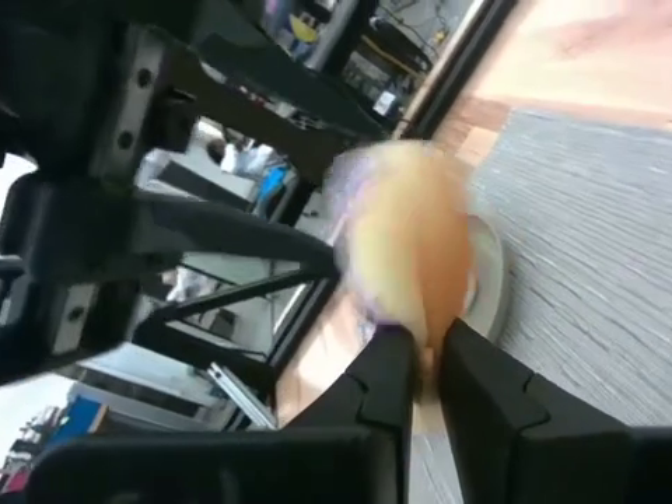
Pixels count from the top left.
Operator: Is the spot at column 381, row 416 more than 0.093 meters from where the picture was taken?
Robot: no
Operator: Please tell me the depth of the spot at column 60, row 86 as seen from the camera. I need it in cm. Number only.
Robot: 13.4
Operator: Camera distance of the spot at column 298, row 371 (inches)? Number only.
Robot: 27.4
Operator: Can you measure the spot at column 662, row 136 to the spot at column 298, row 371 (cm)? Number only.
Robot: 55.9
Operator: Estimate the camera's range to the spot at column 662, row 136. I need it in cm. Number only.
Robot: 28.4
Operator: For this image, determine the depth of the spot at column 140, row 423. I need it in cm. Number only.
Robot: 392.6
